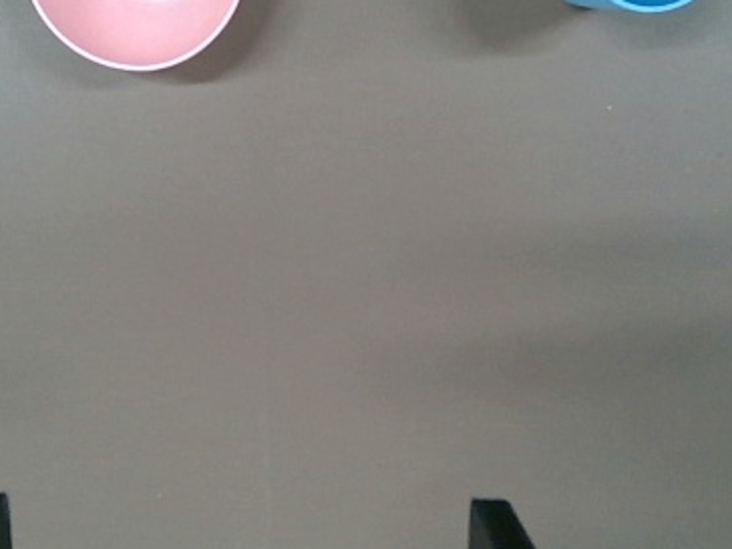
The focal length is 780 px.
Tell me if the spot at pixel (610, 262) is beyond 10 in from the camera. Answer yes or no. Yes.
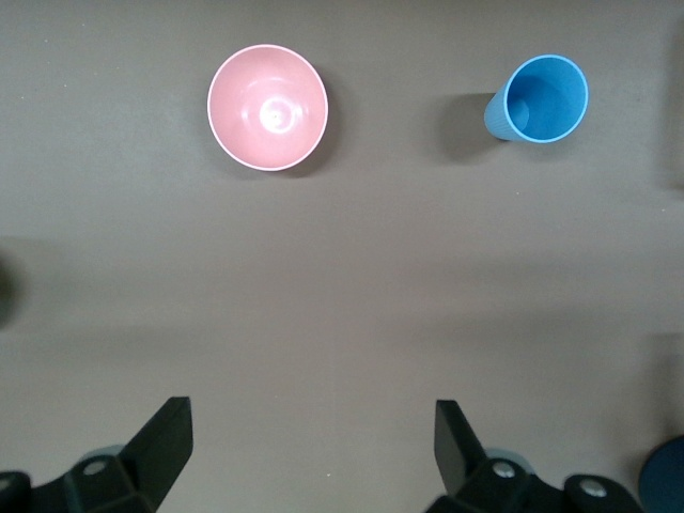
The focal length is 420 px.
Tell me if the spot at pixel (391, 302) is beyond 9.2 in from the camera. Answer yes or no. Yes.
